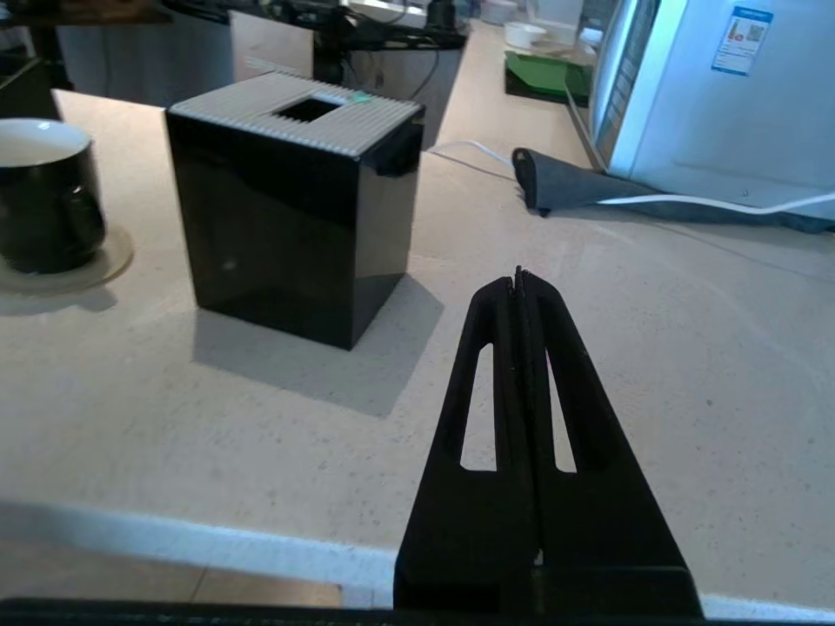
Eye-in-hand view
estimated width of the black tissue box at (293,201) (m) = 0.169
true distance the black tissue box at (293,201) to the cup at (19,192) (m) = 0.199
